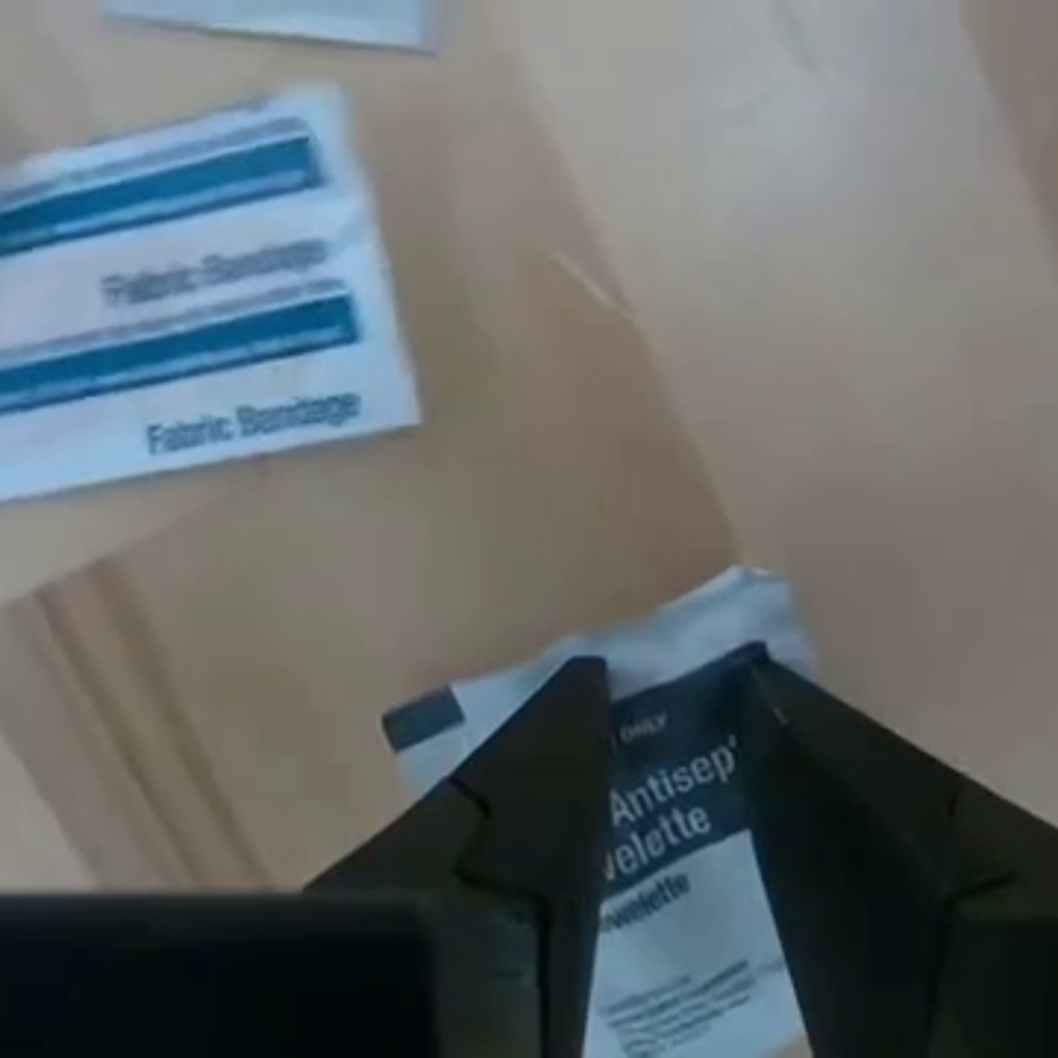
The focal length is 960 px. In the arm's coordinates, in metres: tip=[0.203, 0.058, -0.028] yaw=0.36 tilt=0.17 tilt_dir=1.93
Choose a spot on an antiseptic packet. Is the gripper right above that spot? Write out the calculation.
Antiseptic packet: pixel (656, 853)
Spot straight below the gripper: (679, 690)
Gap right in the picture: about -0.004 m
Gap up in the picture: about -0.013 m
Picture right, in the arm's axes = (cos(yaw), sin(yaw)) = (cos(0.36), sin(0.36)) = (0.936, 0.352)
Picture up, in the arm's axes = (-sin(yaw), cos(yaw)) = (-0.352, 0.936)
Move = gap right * picture right + gap up * picture up = -0.004 * (0.936, 0.352) + (-0.013) * (-0.352, 0.936) = (0.001, -0.014) m
Goal = tip + move = (0.203, 0.058) + (0.001, -0.014) = (0.204, 0.044) m
Length of the move = sqrt(0.001^2 + (-0.014)^2) = 0.014 m
Lined up (within 0.02 m)? 0.014 < 0.02, so yes
